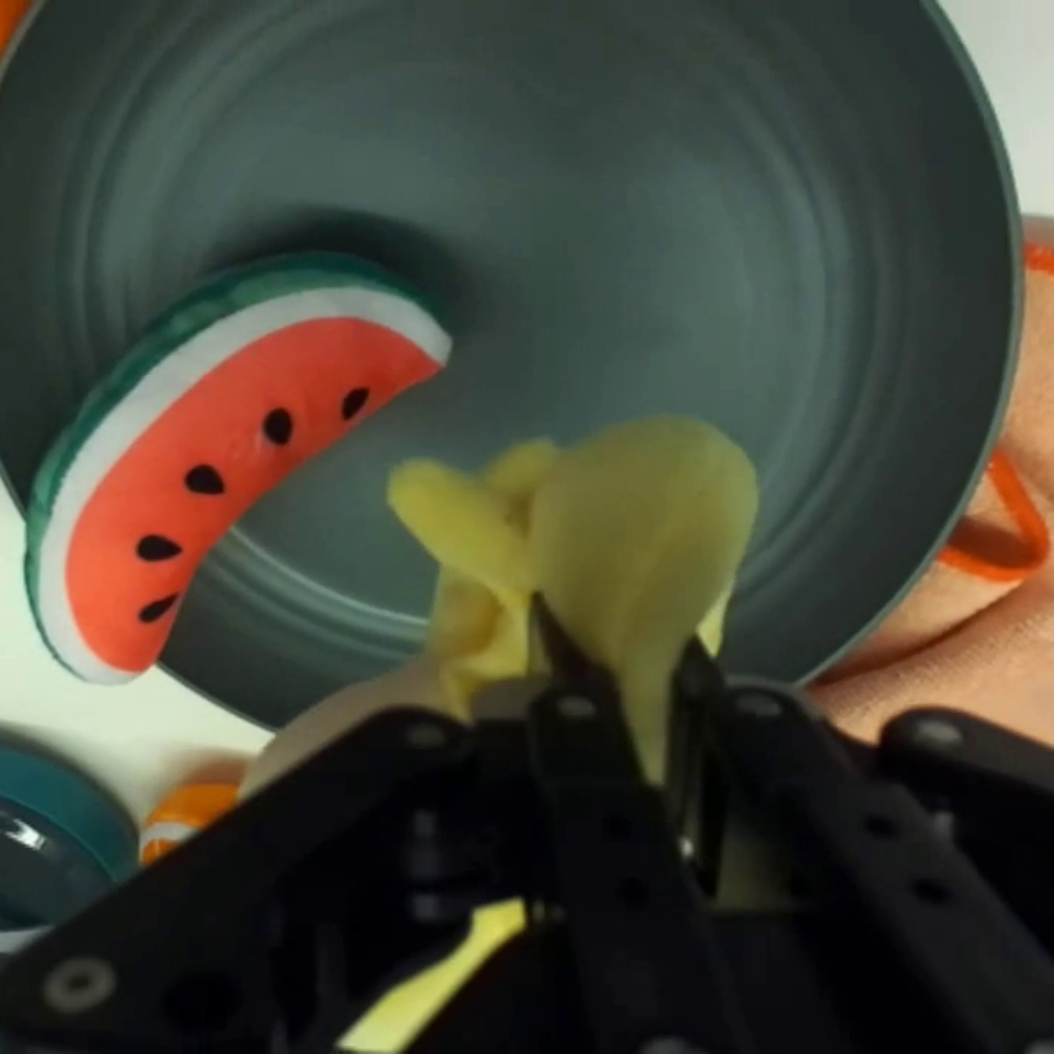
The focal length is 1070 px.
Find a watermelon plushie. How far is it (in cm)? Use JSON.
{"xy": [305, 338], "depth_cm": 24.8}
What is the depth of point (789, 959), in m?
0.090
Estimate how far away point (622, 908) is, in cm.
8.7
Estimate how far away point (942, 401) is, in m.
0.258
